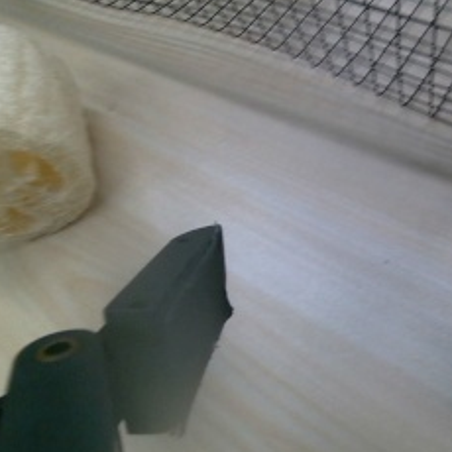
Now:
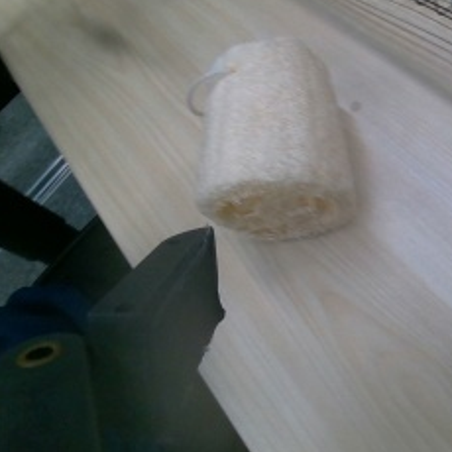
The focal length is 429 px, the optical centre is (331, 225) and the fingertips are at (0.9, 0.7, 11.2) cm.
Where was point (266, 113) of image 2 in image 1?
out of view
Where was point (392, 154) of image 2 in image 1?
[146, 138]
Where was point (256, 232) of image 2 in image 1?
out of view
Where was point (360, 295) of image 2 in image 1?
[112, 272]
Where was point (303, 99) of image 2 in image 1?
[8, 66]
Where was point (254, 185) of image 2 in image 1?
out of view
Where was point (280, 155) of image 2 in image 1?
out of view
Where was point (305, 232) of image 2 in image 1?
[47, 221]
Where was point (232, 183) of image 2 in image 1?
out of view
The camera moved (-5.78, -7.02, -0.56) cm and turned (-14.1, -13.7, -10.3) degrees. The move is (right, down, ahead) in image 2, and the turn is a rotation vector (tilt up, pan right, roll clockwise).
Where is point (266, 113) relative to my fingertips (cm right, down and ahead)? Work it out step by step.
Match in image 1: out of view, so can't triangulate
Estimated depth ≈ 16.7 cm
Right of the camera = (x − centre x) × depth ÷ focal length = (266 − 331) × 16.7 ÷ 429 = -2.5 cm
Down from the camera = (y − centre y) × depth ÷ focal length = (113 − 225) × 16.7 ÷ 429 = -4.4 cm
Offset = (right, down, depth) − fingertips = (-2.5, -4.4, 16.7) − (0.9, 0.7, 11.2) = (-3.4, -5.1, 5.5) cm
Between the fingers? no
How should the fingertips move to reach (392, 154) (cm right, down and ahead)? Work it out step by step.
Match in image 1: (146, 138)
Lens distortion: small
With the camera's turn undone = (146, 138) rotated by (14.1, 13.7, 10.3) degrees = (275, 6)
Parallax in y = 6 − 154 = -148 px
Pixels from centre = 6 − 225 = -219 px
Depth = (focal length × move down − pixels from centre × move ahead) ÷ parallax = (429 × (-7.02) − (-219) × (-0.56)) ÷ (-148) = (-3011.58 − 122.64) ÷ (-148) = -3134.22 ÷ (-148) = 21.2 cm
Right of the camera = (x − centre x) × depth ÷ focal length = (392 − 331) × 21.2 ÷ 429 = 3.0 cm
Down from the camera = (y − centre y) × depth ÷ focal length = (154 − 225) × 21.2 ÷ 429 = -3.5 cm
Offset = (right, down, depth) − fingertips = (3.0, -3.5, 21.2) − (0.9, 0.7, 11.2) = (2.1, -4.2, 10.0) cm
Between the fingers? no
